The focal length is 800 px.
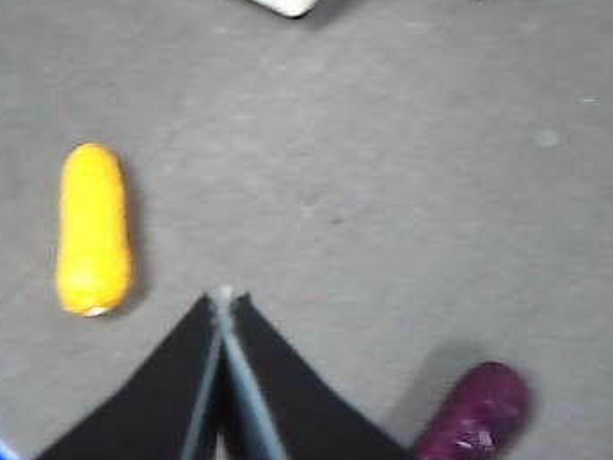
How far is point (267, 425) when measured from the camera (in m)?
0.090

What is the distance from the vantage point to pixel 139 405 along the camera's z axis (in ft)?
0.300

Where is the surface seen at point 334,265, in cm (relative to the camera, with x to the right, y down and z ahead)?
(1.9, 2.4, 56.5)

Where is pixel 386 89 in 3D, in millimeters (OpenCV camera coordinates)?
(64, -113, 645)

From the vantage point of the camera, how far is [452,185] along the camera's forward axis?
605 mm

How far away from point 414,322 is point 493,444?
100 millimetres

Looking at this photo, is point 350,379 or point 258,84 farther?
point 258,84

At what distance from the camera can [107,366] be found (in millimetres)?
515

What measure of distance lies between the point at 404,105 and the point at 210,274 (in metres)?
0.211

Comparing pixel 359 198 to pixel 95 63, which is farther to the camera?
pixel 95 63

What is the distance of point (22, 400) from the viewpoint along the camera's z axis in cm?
50.0

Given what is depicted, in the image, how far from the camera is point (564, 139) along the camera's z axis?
0.633 m

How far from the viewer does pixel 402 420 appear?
1.699 ft

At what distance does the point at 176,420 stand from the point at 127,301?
1.517 ft

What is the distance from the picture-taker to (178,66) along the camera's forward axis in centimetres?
64.0

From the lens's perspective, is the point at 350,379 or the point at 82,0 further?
the point at 82,0

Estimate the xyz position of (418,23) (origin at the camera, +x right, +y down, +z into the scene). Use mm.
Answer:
(95, -176, 682)

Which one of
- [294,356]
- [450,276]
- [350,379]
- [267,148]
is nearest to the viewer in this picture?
[294,356]

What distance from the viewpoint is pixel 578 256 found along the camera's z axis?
0.584 m

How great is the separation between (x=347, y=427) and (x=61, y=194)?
51.8 centimetres

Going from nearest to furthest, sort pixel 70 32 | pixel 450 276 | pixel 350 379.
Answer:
pixel 350 379, pixel 450 276, pixel 70 32

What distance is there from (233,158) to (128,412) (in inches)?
20.35

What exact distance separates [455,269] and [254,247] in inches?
5.49
